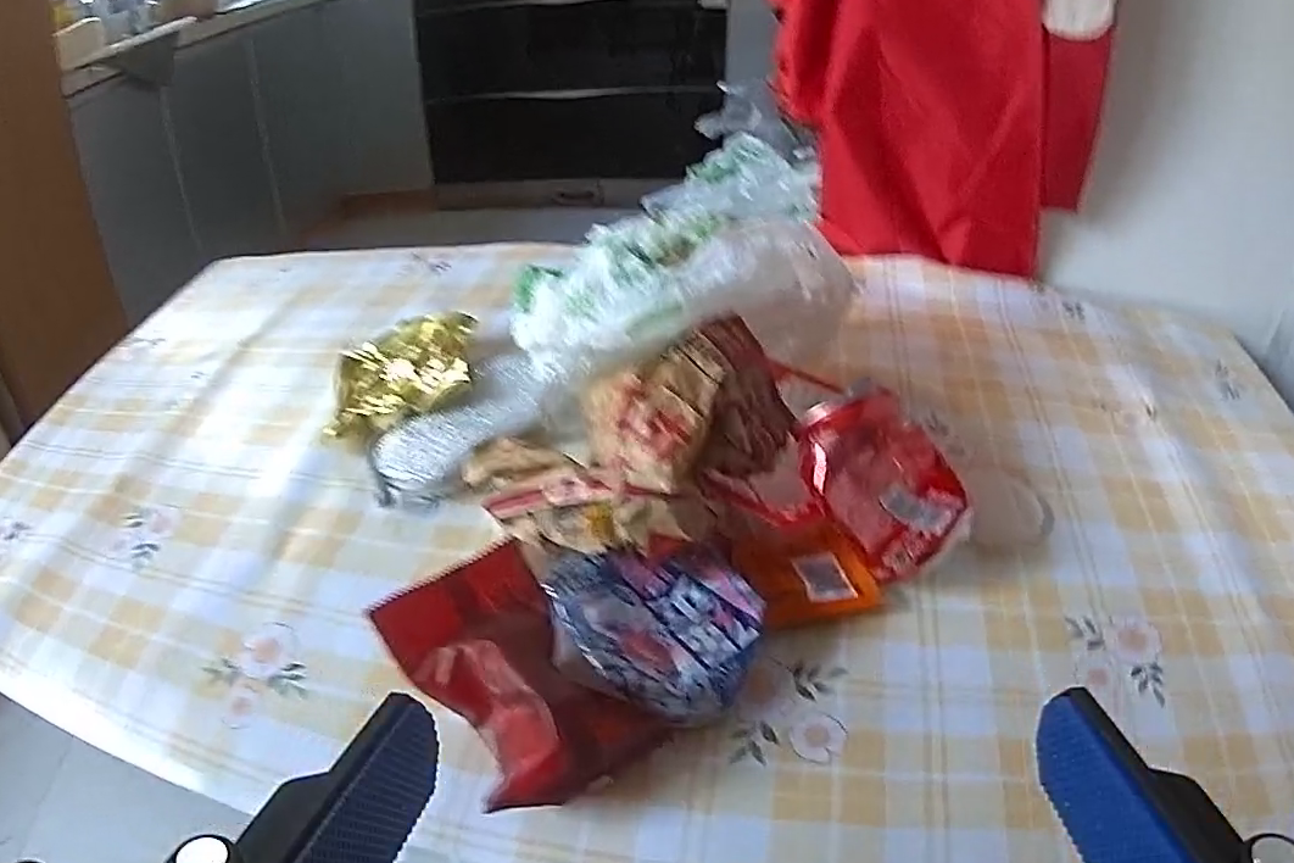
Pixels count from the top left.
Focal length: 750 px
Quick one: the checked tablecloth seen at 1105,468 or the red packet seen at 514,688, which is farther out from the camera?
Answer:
the checked tablecloth
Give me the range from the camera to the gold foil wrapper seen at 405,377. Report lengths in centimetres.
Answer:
50.6 centimetres
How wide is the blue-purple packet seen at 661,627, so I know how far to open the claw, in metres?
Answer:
0.095 metres
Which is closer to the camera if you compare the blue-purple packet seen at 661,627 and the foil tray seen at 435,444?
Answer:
the blue-purple packet
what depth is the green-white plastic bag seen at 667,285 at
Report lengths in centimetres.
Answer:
36.3 centimetres
